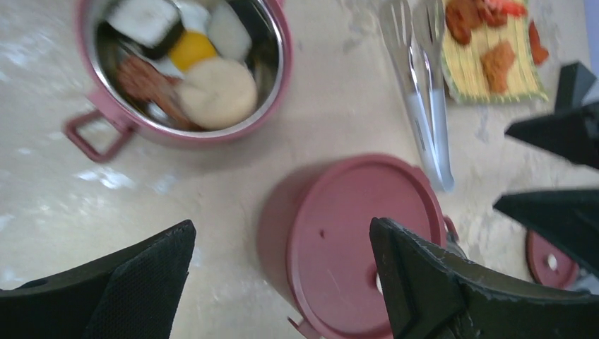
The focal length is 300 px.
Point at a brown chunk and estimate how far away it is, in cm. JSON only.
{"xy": [498, 59], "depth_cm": 41.2}
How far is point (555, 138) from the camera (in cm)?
22.6
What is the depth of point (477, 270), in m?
0.08
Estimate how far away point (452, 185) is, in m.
0.41
